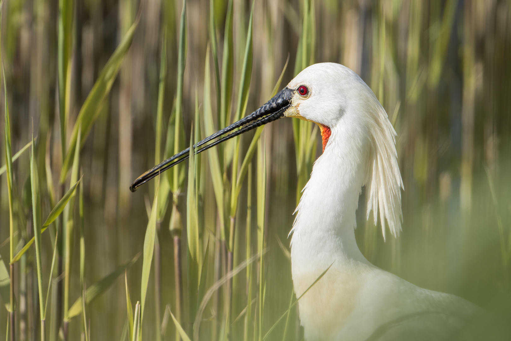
Prompt: Judging by the image, how wide do you think the curved grass blade at x=97, y=98 is?
Response: 0.017 m

Prompt: What's the camera's distance to the curved grass blade at x=97, y=98?
Response: 0.714 m

